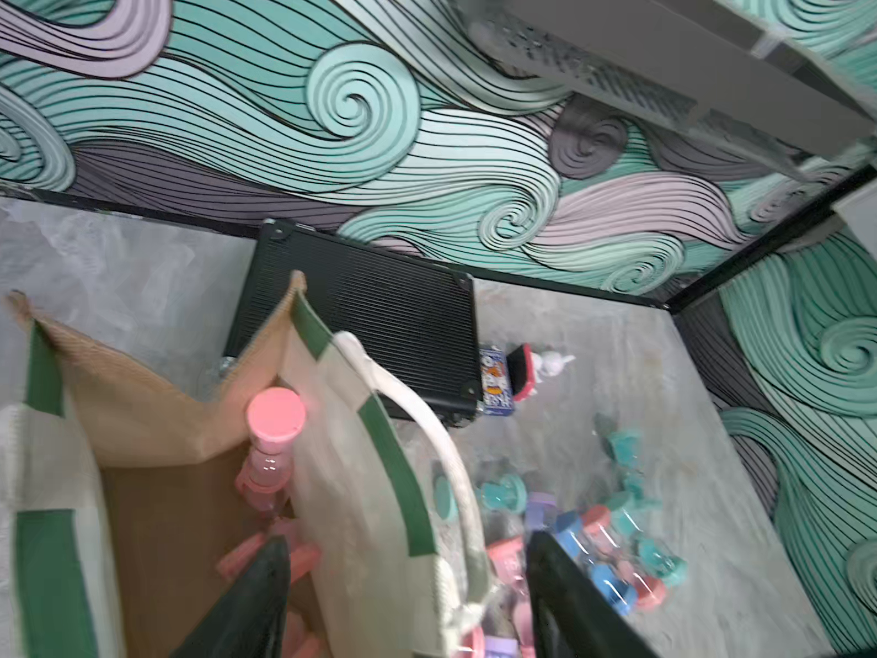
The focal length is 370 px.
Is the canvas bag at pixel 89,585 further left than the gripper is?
Yes
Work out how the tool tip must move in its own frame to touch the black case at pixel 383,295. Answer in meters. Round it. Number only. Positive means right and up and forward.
-0.03, -0.09, 0.38
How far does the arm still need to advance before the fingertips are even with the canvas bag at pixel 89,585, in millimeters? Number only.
38
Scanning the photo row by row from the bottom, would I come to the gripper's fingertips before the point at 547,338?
Yes
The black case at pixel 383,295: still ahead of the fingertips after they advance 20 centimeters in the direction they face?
Yes
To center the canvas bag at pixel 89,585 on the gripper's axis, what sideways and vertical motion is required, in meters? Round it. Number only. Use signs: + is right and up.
-0.14, -0.08
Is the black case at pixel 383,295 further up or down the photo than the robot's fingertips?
Up
